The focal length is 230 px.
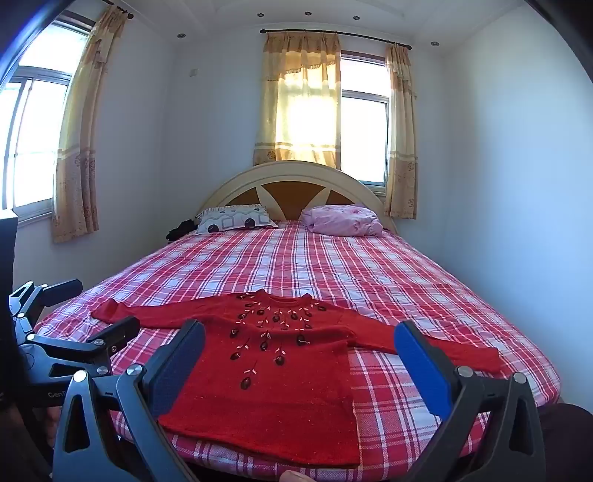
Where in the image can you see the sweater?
(274,389)

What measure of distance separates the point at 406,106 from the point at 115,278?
2484 millimetres

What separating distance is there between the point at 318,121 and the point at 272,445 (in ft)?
7.057

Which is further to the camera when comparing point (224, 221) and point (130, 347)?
point (224, 221)

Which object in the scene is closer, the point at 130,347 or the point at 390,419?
the point at 390,419

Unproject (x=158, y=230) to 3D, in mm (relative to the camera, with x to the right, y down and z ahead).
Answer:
(-1517, -265, 2120)

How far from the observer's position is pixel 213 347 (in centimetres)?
45.8

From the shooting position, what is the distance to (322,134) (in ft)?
6.015

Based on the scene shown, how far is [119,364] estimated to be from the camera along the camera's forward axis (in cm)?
33.8

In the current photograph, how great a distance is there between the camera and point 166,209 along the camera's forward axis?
2.094 meters

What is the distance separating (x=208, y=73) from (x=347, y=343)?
8.555 ft

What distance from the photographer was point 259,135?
5.999 ft

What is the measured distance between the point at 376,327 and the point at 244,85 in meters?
2.298

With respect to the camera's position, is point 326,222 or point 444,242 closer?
point 326,222

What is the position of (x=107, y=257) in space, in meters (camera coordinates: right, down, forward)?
(-1.552, 0.020, 1.364)

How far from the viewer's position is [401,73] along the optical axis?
151.7cm

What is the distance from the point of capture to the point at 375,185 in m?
2.010

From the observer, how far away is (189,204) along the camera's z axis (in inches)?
81.59
